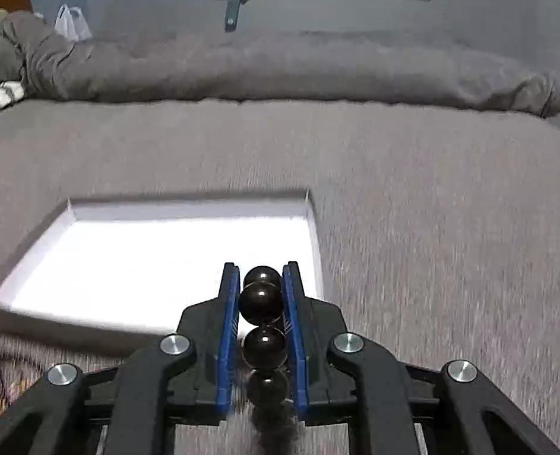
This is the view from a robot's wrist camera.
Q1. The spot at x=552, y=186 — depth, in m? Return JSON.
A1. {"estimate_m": 0.438}

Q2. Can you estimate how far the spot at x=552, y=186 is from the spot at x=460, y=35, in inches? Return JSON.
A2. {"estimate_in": 78.4}

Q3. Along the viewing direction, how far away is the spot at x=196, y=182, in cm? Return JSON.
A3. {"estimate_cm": 47.8}

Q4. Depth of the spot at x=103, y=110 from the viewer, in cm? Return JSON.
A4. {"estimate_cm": 78.4}

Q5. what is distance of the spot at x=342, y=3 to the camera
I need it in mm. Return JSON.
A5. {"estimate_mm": 1875}

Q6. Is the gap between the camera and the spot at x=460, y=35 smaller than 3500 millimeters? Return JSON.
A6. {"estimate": true}

